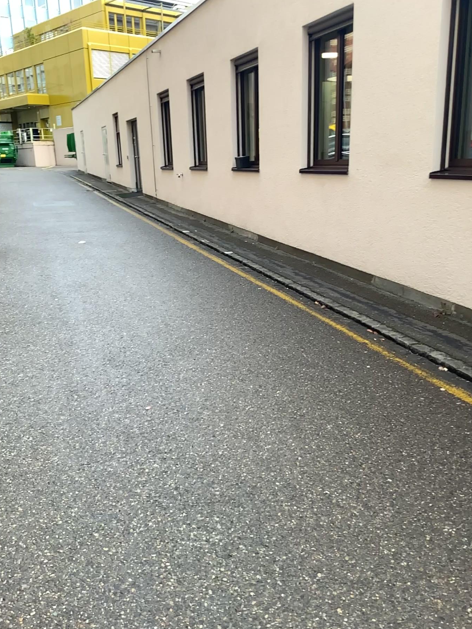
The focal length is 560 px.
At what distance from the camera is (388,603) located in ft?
6.40

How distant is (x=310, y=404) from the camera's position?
3.48 m

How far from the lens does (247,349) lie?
14.4 feet

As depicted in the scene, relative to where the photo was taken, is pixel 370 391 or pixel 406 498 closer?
pixel 406 498

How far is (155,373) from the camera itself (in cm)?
392

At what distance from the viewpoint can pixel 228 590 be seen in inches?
78.8

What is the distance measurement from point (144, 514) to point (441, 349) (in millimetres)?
2875

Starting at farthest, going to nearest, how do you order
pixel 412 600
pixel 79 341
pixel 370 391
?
pixel 79 341, pixel 370 391, pixel 412 600

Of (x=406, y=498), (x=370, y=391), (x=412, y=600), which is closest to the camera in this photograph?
(x=412, y=600)

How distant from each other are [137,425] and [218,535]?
1.06 meters

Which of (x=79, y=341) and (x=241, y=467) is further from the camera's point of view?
(x=79, y=341)

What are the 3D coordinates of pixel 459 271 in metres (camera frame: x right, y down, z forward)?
(1.96, -0.38, 4.88)

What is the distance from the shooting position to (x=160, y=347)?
14.5ft

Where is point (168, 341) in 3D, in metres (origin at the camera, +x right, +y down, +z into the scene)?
(-0.55, 0.22, 4.53)

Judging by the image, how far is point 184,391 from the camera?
363cm

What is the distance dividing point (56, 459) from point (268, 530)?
3.84 ft

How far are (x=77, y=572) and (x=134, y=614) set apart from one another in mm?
312

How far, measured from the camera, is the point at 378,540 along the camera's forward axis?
2258mm

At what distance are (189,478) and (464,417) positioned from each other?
172 centimetres

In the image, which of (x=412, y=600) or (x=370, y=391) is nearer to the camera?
(x=412, y=600)

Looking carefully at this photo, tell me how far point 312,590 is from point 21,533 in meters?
1.19

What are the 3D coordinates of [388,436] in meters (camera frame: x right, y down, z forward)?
(0.85, 0.68, 3.10)

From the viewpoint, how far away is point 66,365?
13.2 ft
